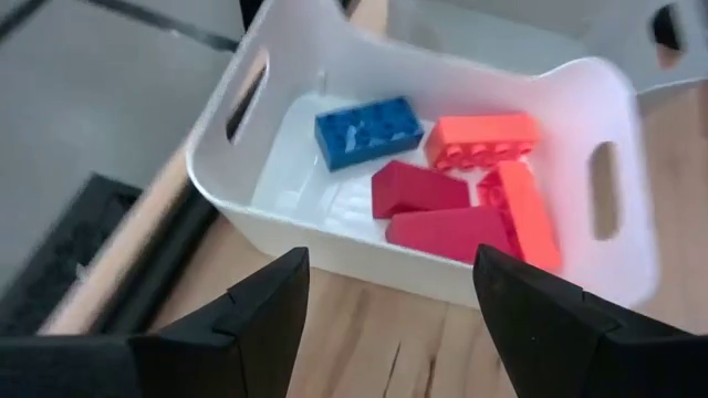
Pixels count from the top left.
The maximum extent of the orange brick @ (472, 142) is roughly 7.1 cm.
The real-world length of the blue brick @ (370, 132) comes to approximately 6.6 cm.
For the orange brick @ (472, 142), the width is 3.2 cm.
The real width of the blue brick @ (370, 132) is roughly 3.5 cm.
